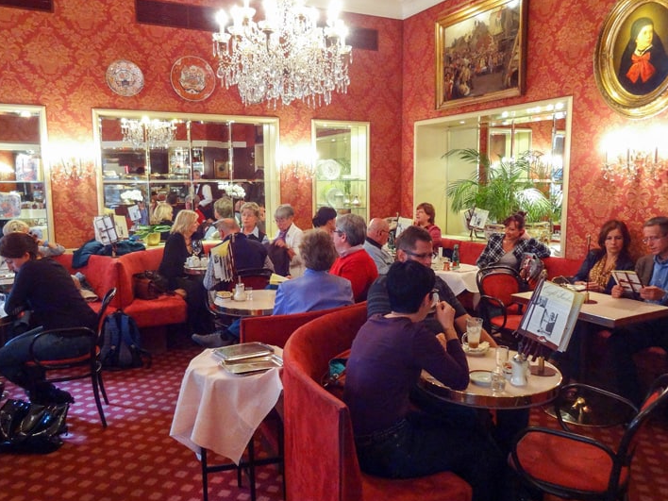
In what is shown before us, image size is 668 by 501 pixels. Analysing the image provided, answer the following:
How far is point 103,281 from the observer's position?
223 inches

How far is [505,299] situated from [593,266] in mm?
982

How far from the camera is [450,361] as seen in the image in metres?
2.18

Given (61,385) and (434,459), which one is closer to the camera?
(434,459)

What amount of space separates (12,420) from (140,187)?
426 cm

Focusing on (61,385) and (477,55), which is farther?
(477,55)

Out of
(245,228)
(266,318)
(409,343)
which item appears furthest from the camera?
(245,228)

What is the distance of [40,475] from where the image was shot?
326cm

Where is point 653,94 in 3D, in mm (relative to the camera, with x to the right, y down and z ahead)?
(3058, -1491, 5076)

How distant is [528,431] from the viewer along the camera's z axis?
2217 millimetres

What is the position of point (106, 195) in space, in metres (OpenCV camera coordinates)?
(-3.03, -0.73, 7.07)

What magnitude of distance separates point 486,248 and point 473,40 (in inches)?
115

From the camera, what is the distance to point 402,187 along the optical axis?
28.9 feet

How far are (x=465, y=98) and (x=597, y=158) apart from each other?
7.21 ft

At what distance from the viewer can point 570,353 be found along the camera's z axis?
14.8ft

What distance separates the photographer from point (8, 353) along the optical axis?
12.5 feet

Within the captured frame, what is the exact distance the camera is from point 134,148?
7.25 metres

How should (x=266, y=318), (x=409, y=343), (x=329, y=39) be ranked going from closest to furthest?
(x=409, y=343)
(x=266, y=318)
(x=329, y=39)

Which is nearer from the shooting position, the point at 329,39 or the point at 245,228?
the point at 245,228

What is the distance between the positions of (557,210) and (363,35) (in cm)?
403

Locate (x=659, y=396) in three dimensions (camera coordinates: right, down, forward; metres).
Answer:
(1.24, 0.56, 2.02)

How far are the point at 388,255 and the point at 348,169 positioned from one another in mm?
4434

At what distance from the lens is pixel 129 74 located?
6.89 metres
